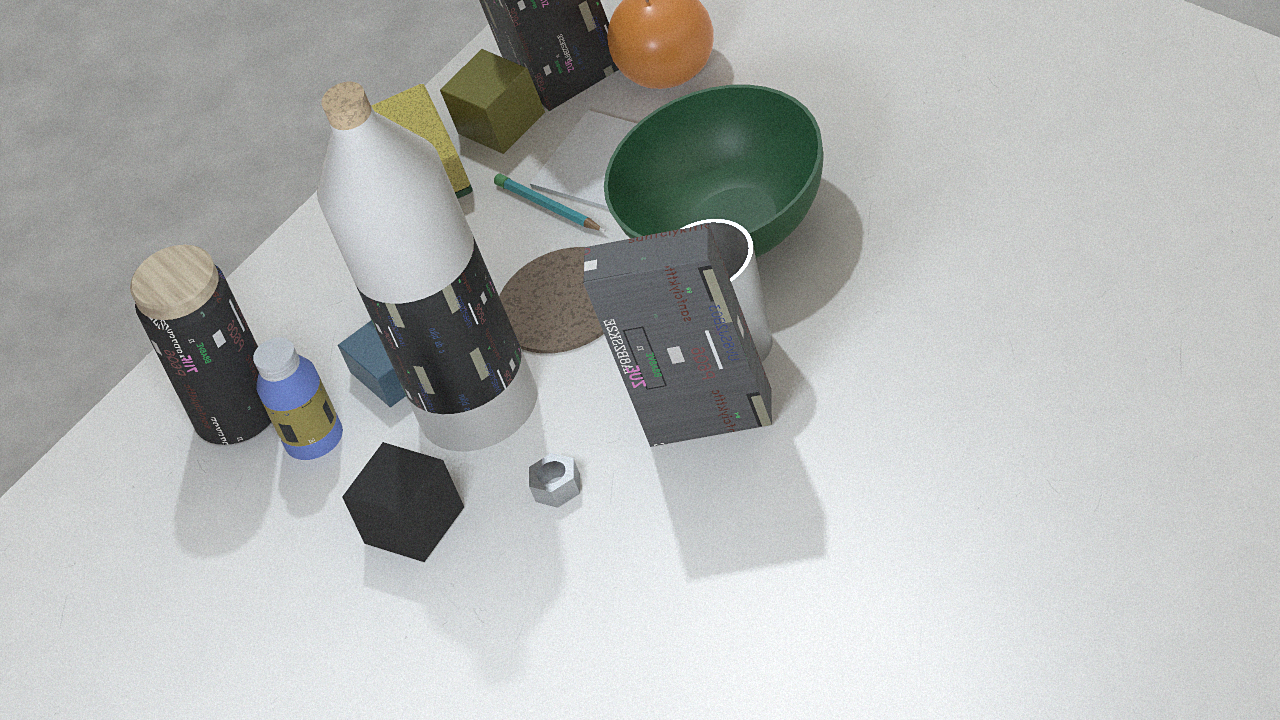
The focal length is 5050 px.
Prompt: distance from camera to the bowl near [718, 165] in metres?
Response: around 3.7 meters

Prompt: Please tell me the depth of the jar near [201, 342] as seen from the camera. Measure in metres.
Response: around 3.5 meters

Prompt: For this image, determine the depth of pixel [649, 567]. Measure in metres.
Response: around 3.4 meters

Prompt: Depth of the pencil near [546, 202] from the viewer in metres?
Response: around 3.7 meters

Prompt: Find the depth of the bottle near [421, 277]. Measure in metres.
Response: around 3.4 meters

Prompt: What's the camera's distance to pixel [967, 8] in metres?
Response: around 3.7 meters

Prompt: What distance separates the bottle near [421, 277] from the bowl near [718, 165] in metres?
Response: around 0.3 meters

